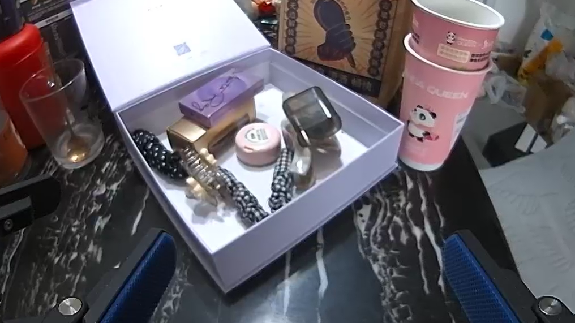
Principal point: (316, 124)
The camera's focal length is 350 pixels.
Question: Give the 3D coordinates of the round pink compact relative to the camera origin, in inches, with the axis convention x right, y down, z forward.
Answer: (-2.2, 0.3, 14.2)

